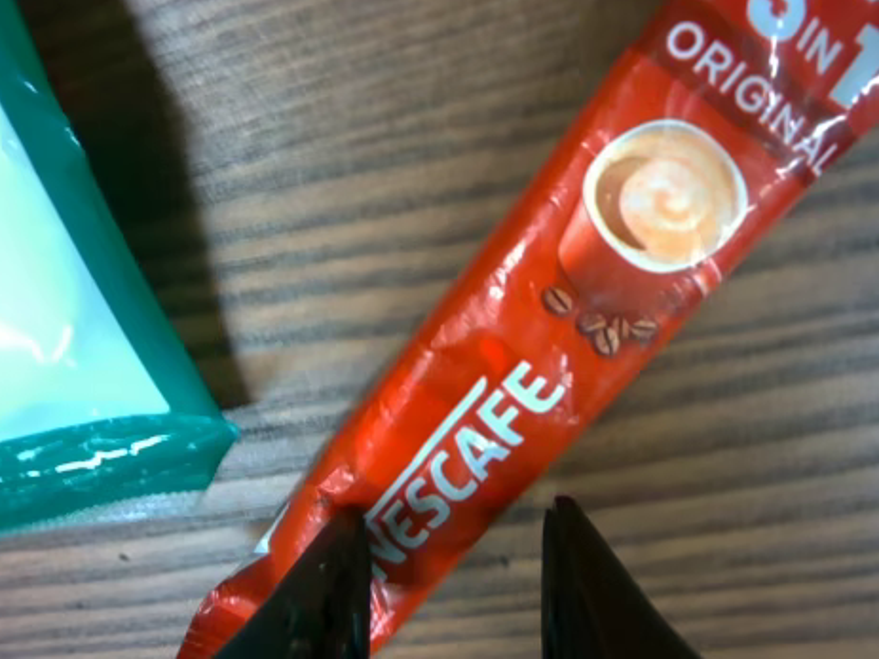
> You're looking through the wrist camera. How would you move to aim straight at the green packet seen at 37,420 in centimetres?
6.0 centimeters left and 2.0 centimeters up should do it.
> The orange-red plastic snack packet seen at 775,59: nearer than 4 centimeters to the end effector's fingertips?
No.
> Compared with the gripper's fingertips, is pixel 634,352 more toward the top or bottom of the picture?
Pixel 634,352 is nearer the top of the picture than the gripper's fingertips.
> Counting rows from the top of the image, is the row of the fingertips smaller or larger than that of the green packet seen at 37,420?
The row number is larger for the fingertips.
